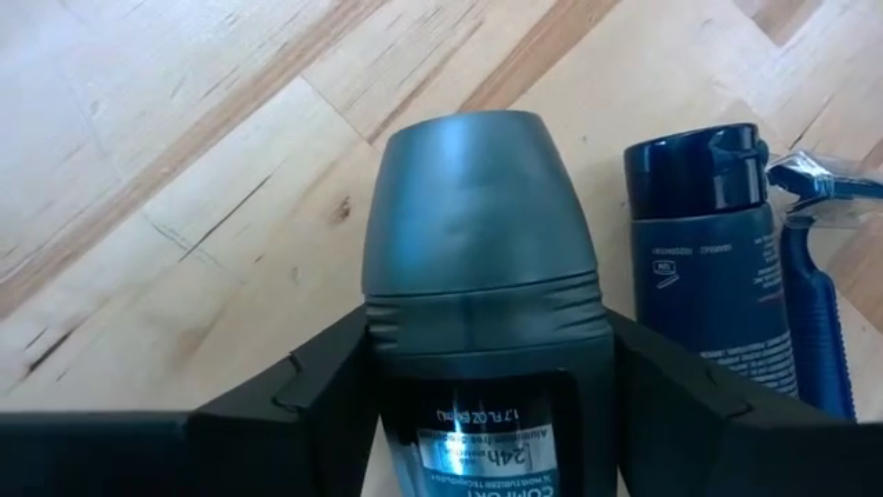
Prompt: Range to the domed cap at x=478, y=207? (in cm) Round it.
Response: 8cm, roughly.

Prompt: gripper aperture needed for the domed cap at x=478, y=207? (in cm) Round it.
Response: That'd be about 4cm.

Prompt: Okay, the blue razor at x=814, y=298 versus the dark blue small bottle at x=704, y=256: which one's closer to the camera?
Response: The dark blue small bottle sits closer.

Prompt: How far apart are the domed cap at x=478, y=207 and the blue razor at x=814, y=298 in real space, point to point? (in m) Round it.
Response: roughly 0.10m

